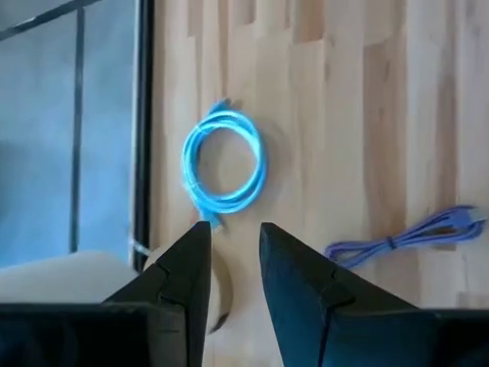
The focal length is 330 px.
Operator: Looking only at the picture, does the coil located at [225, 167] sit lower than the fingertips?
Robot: no
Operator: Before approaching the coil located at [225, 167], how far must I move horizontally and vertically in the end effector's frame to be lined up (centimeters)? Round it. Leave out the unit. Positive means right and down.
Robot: 2, 8
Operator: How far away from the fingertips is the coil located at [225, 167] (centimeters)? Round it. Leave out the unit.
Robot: 37
